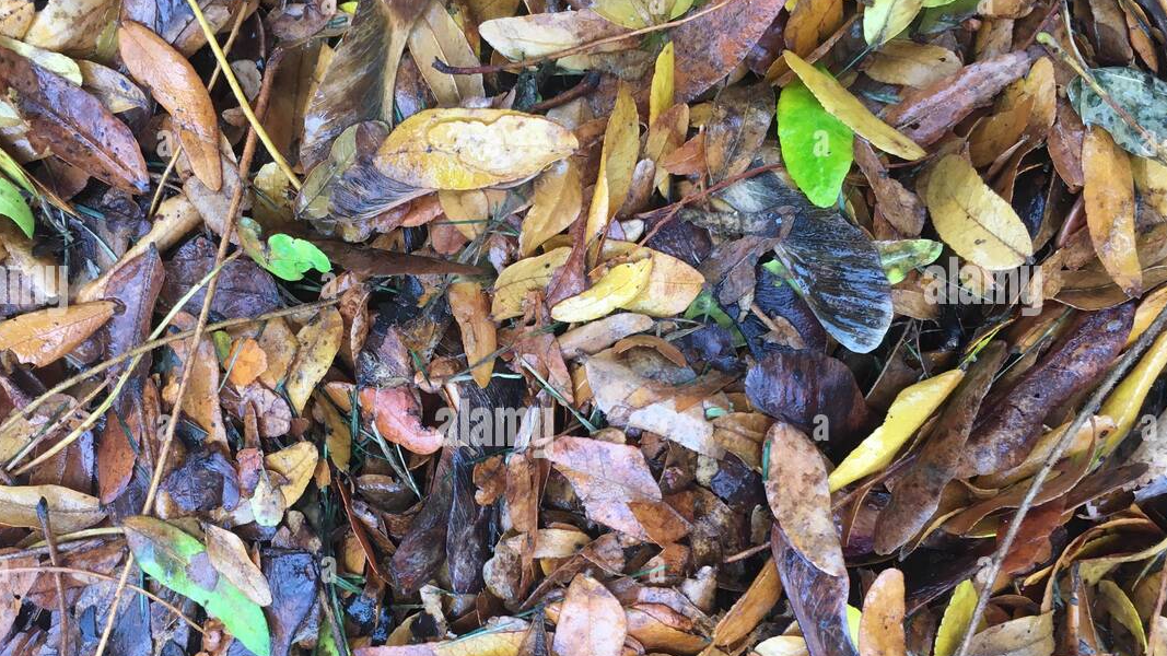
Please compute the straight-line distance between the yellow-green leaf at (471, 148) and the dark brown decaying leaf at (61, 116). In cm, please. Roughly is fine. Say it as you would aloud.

nine centimetres

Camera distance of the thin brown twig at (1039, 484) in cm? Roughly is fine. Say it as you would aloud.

twenty-two centimetres

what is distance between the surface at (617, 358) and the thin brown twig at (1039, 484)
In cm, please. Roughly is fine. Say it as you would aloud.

nine centimetres

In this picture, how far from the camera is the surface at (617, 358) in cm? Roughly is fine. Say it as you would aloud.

twenty-three centimetres

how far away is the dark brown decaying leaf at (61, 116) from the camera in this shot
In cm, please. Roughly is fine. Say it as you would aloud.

twenty-three centimetres

